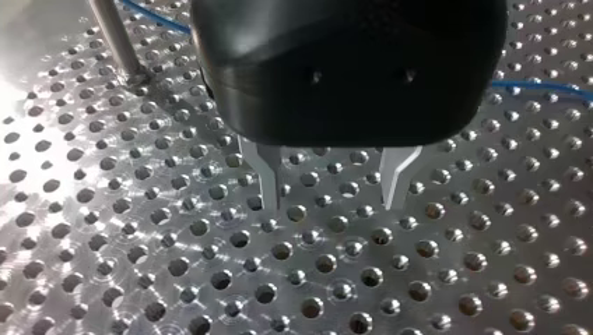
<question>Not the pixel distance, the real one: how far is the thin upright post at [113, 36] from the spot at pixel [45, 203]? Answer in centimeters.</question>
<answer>approximately 9.2 cm</answer>
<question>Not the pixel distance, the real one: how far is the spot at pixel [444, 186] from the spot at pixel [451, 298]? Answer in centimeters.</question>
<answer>approximately 5.5 cm</answer>
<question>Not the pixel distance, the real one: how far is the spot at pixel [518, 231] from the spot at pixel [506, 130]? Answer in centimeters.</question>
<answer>approximately 5.9 cm</answer>
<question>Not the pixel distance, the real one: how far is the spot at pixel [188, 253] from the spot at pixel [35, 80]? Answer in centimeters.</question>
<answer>approximately 15.7 cm</answer>
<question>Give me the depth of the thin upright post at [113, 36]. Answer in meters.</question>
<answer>approximately 0.224 m</answer>
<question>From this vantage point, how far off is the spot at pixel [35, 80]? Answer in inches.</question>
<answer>approximately 10.0 in</answer>
